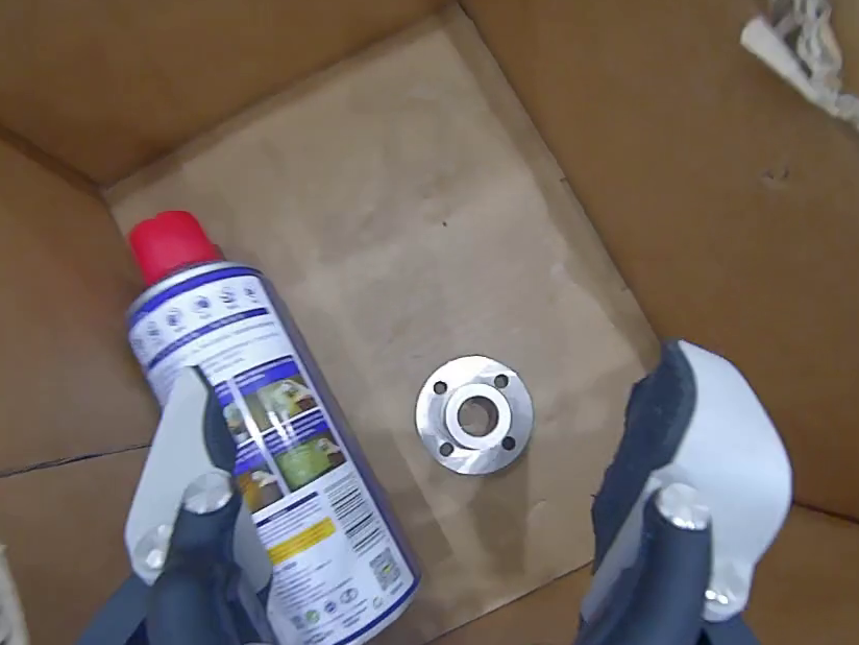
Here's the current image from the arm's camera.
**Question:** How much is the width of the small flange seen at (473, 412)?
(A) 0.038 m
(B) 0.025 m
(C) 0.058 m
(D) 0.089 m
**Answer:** C

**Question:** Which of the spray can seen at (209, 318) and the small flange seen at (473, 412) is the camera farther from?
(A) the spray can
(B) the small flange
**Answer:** B

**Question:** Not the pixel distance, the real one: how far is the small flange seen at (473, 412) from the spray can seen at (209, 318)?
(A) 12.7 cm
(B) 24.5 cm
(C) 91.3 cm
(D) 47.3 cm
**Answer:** A

